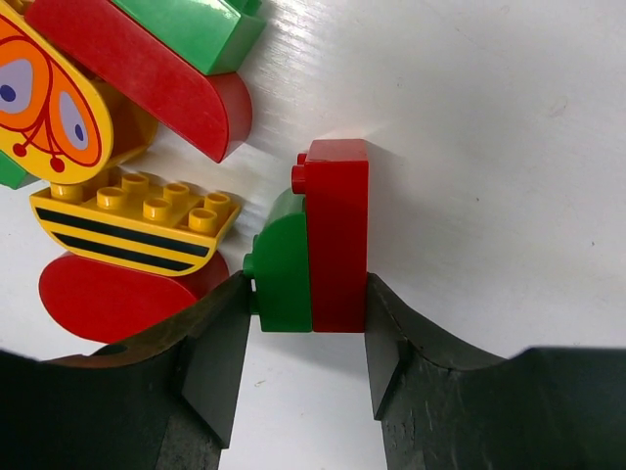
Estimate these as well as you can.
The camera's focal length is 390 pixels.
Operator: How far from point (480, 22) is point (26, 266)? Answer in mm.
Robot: 209
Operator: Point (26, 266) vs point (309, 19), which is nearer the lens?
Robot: point (309, 19)
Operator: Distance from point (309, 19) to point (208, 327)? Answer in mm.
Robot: 101
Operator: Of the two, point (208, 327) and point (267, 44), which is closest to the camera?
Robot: point (208, 327)
